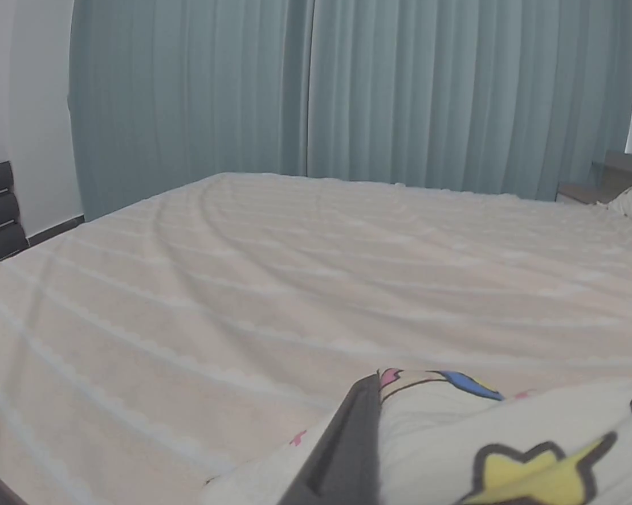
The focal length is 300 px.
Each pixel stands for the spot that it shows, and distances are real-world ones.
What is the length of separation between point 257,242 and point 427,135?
1.02 meters

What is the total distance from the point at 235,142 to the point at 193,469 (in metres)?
1.45

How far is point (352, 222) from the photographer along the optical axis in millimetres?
664

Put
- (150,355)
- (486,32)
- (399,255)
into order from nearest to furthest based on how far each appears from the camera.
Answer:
1. (150,355)
2. (399,255)
3. (486,32)

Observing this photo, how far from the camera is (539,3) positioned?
82.3 centimetres

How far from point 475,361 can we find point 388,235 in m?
0.36

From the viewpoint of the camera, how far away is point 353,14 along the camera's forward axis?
1066 mm

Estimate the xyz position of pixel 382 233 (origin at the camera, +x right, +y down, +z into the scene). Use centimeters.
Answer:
(13.4, -3.8, 59.3)

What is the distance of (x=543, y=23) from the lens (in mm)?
855

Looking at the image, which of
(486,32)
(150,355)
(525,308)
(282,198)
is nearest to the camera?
(150,355)

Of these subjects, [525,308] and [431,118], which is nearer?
[525,308]

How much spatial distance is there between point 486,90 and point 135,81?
1.84 meters

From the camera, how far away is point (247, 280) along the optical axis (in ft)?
1.43

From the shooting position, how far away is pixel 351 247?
0.54 metres

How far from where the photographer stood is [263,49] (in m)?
1.21

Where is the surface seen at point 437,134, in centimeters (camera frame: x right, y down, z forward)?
(54.0, -54.2, 120.2)

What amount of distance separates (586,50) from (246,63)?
169.7 centimetres

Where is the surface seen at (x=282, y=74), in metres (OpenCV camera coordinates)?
(-0.182, -0.806, 1.229)

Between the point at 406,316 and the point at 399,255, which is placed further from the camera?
the point at 399,255

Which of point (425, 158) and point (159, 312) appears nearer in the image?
point (159, 312)

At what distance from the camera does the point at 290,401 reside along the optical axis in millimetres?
245

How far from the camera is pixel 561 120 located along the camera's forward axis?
1.04 m

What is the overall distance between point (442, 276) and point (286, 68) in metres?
1.23
